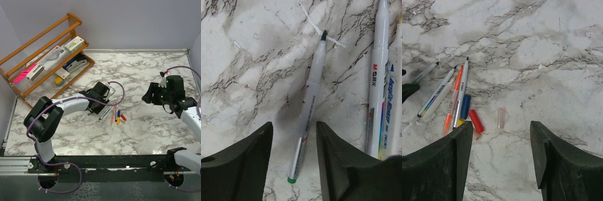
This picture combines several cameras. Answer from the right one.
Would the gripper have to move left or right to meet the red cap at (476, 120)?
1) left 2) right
1
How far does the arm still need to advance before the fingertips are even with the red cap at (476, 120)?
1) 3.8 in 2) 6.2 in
1
